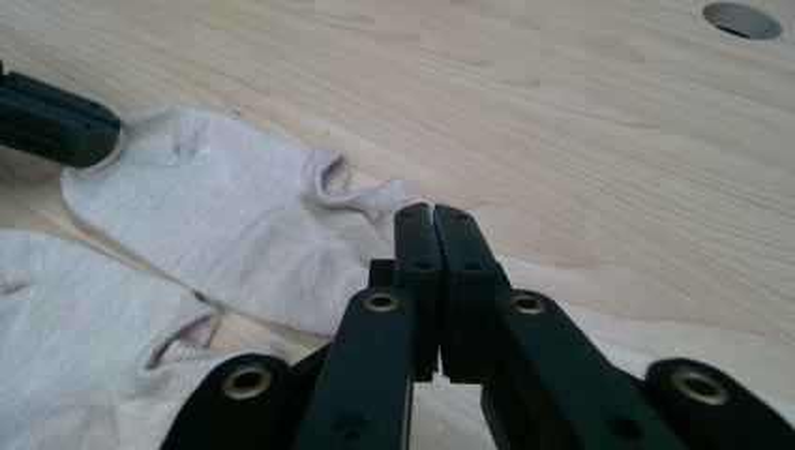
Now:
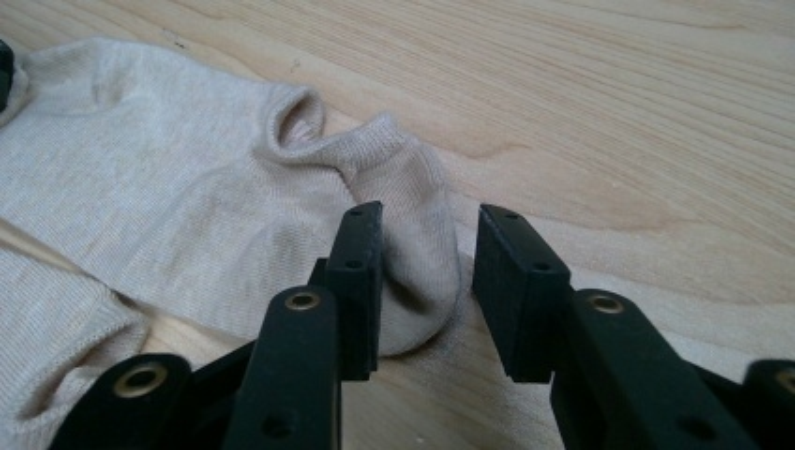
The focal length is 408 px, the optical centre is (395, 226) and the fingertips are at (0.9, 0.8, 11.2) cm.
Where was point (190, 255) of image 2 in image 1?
[255, 270]
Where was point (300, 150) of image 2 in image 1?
[341, 198]
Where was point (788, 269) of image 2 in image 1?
[671, 297]
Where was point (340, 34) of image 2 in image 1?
[360, 112]
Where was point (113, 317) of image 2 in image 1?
[195, 310]
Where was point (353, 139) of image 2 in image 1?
[377, 193]
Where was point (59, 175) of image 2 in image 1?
[154, 208]
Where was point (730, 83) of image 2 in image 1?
[643, 166]
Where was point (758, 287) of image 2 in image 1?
[651, 309]
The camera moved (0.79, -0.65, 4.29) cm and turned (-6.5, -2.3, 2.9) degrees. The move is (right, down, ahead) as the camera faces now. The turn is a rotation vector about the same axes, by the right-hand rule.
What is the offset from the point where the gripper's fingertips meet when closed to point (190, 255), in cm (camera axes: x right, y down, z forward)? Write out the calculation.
In image 1: (255, 270)
Lens distortion: small
With the camera's turn undone = (255, 270) rotated by (6.5, 2.3, -2.9) degrees = (275, 230)
Disparity in x = 275 - 190 = 85 px
Pixels from centre = 275 - 395 = -120 px
Depth = (focal length * move right - pixels from centre * move ahead) / disparity = (408 * 0.79 - (-120) * 4.29) / 85 = (322.32 - (-514.8)) / 85 = 837.12 / 85 = 9.8 cm
Right of the camera = (x - centre x) * depth / focal length = (190 - 395) * 9.8 / 408 = -4.9 cm
Down from the camera = (y - centre y) * depth / focal length = (255 - 226) * 9.8 / 408 = 0.7 cm
From the fingertips = (right, down, depth) - fingertips = (-4.9, 0.7, 9.8) - (0.9, 0.8, 11.2) = (-5.8, -0.1, -1.4) cm
Between the fingers? no
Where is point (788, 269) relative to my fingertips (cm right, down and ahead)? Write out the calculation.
In image 1: (671, 297)
Lens distortion: small
With the camera's turn undone = (671, 297) rotated by (6.5, 2.3, -2.9) degrees = (694, 237)
Disparity in x = 694 - 788 = -94 px
Pixels from centre = 694 - 395 = 299 px
Depth = (focal length * move right - pixels from centre * move ahead) / disparity = (408 * 0.79 - 299 * 4.29) / (-94) = (322.32 - 1282.71) / (-94) = -960.39 / (-94) = 10.2 cm
Right of the camera = (x - centre x) * depth / focal length = (788 - 395) * 10.2 / 408 = 9.8 cm
Down from the camera = (y - centre y) * depth / focal length = (269 - 226) * 10.2 / 408 = 1.1 cm
From the fingertips = (right, down, depth) - fingertips = (9.8, 1.1, 10.2) - (0.9, 0.8, 11.2) = (8.9, 0.3, -1.0) cm
Between the fingers? no
